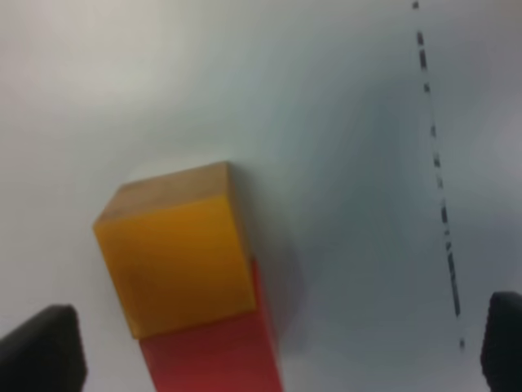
Lateral offset, tool tip to the orange cube at pixel 171,237? No need to be exact.
Left: 3 centimeters.
how far do I still have to push forward to be even with the orange cube at pixel 171,237
No need to be exact.
3 centimeters.
